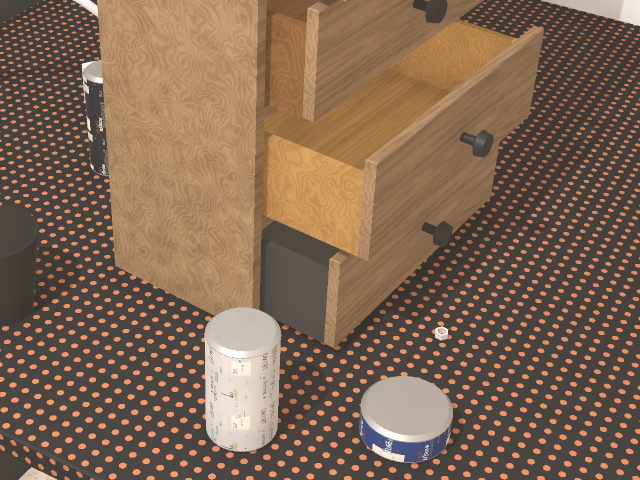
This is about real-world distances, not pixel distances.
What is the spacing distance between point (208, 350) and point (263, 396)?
65 millimetres

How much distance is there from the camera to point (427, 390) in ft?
3.63

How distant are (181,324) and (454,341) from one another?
0.28 m

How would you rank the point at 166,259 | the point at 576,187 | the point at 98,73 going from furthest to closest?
the point at 576,187 → the point at 98,73 → the point at 166,259

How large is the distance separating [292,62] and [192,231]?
9.30 inches

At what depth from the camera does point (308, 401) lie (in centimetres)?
113.9

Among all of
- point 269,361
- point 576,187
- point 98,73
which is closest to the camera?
point 269,361

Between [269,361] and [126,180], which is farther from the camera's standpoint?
[126,180]

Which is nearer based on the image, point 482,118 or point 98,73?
point 482,118

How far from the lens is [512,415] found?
1.14 meters

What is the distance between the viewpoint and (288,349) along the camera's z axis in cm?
119.7

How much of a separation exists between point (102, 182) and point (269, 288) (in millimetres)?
327

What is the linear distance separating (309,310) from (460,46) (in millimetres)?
357

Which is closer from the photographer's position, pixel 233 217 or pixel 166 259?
pixel 233 217

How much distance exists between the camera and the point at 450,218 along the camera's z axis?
4.332 feet

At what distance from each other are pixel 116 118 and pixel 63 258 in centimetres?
20.4

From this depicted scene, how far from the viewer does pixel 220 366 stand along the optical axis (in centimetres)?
102.2

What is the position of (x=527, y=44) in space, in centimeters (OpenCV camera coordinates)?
(21.5, -20.2, 123.4)

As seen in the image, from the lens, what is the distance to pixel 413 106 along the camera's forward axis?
1324 mm

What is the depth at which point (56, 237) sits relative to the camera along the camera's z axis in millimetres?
1328

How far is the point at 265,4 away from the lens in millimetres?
1006

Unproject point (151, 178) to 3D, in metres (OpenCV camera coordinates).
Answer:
(-0.168, -0.061, 1.185)

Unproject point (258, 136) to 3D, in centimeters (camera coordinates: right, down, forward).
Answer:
(-5.6, -9.4, 107.7)
